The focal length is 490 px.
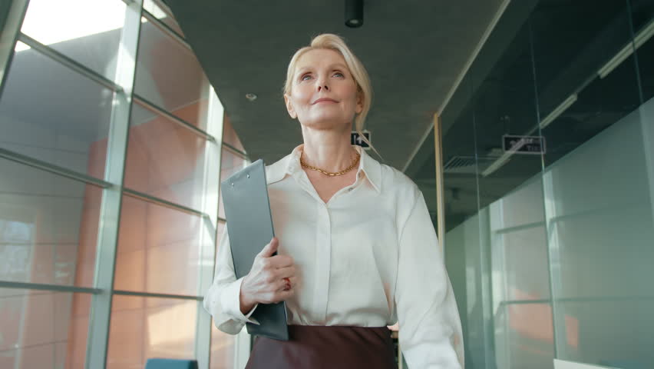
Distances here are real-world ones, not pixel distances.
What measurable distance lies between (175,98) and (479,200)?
548 cm

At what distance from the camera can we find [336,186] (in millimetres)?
1022

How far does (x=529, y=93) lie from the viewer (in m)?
3.27

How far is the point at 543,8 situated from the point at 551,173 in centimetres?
119

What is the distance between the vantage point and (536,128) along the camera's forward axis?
3094 millimetres

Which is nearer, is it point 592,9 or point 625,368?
point 625,368

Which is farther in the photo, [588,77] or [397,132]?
[397,132]

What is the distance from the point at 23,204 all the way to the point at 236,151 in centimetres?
461

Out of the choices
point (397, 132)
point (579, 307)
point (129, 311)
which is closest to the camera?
point (579, 307)

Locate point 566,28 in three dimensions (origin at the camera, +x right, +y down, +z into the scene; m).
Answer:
(1.37, -0.90, 2.82)

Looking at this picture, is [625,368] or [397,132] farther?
[397,132]

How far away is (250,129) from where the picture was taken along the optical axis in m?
8.24

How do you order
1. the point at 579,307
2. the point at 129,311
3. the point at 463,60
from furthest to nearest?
the point at 129,311
the point at 463,60
the point at 579,307

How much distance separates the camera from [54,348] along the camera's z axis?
5.39m

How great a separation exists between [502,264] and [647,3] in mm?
2090

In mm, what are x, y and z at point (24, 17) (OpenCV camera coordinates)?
(-2728, -1504, 4434)

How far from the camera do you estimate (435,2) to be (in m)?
4.51

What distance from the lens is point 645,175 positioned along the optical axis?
1.96m

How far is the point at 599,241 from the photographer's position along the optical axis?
7.39ft

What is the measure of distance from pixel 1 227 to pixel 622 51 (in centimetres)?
524

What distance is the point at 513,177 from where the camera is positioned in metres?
3.43

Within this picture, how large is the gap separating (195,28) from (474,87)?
298 centimetres

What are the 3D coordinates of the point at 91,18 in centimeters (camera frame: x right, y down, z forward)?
(-290, -205, 607)
